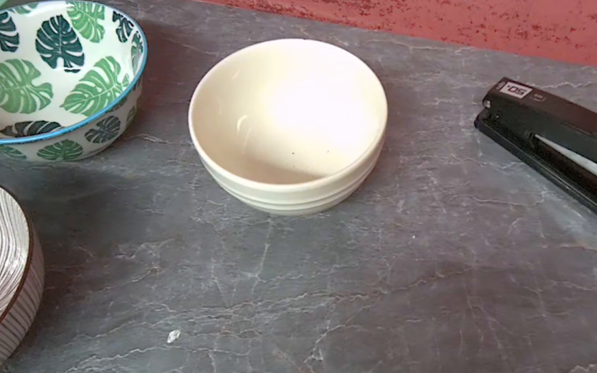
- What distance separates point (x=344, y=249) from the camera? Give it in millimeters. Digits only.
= 295
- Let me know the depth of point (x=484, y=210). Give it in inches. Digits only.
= 11.8
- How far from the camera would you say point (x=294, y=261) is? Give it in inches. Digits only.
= 11.6
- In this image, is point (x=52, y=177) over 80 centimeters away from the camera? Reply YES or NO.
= NO
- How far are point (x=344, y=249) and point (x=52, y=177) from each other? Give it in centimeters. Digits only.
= 19.7
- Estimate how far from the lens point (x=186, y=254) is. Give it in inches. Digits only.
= 12.0
